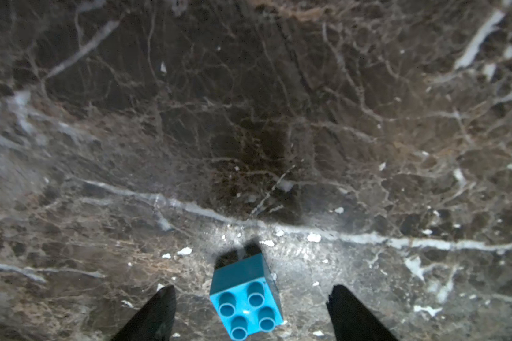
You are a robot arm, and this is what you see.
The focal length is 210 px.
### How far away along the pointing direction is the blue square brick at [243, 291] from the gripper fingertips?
0.9 cm

